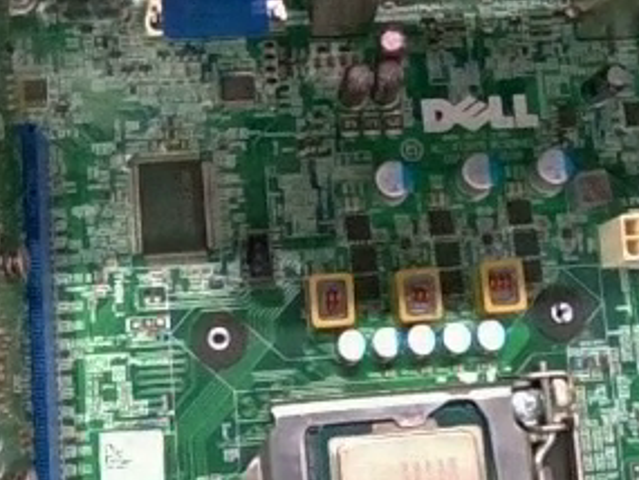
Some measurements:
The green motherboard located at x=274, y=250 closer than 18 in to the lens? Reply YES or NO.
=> YES
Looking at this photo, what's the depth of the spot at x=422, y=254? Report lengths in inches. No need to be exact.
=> 8 in
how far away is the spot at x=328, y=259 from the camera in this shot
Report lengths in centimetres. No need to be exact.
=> 19 cm
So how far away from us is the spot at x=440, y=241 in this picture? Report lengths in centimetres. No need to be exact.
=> 20 cm
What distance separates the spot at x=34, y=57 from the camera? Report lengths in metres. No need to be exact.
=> 0.20 m
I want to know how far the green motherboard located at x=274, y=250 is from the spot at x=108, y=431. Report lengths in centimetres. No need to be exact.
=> 5 cm
